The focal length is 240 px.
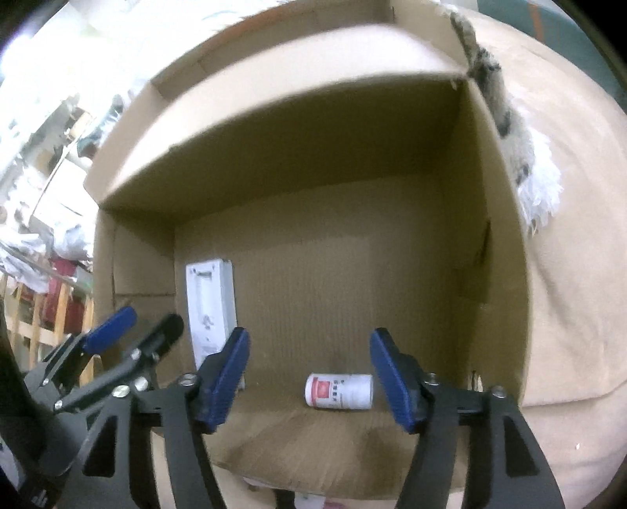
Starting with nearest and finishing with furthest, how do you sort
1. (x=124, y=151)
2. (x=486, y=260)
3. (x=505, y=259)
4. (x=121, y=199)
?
1. (x=505, y=259)
2. (x=486, y=260)
3. (x=121, y=199)
4. (x=124, y=151)

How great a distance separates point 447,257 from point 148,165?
0.21 m

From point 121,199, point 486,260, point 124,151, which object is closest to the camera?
point 486,260

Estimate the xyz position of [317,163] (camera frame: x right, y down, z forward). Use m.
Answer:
(0.003, -0.071, 0.146)

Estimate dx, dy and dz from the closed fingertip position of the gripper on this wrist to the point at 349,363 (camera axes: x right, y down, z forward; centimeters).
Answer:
(2.7, 3.3, 4.0)

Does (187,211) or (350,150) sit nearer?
(350,150)

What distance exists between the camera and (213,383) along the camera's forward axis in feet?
0.24

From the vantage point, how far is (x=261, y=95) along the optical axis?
0.314 ft

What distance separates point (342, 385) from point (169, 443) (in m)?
0.13

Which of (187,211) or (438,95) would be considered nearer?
(438,95)

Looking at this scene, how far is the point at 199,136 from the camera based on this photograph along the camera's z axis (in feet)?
0.34

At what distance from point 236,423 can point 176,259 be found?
18.2 centimetres

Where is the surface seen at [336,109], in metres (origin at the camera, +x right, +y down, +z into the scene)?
(0.011, -0.075, 0.093)

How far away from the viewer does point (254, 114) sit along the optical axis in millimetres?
93

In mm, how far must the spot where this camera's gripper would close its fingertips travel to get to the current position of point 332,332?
50

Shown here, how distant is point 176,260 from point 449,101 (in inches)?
10.83

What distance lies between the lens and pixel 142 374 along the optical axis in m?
0.09

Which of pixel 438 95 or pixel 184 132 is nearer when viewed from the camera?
pixel 438 95

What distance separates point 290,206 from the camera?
194mm

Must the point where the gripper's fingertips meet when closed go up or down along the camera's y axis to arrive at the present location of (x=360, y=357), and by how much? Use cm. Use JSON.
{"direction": "down", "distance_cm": 2.7}

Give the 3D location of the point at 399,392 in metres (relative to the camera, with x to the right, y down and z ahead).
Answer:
(0.031, 0.043, 0.074)

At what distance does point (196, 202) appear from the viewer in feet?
0.62

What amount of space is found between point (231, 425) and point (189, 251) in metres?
0.18

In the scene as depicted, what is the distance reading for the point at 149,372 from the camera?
3.74 inches

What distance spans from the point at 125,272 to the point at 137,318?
46mm

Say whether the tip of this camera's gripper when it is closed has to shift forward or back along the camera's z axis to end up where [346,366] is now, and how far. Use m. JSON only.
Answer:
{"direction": "forward", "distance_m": 0.040}

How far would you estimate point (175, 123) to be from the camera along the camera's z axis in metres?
0.13
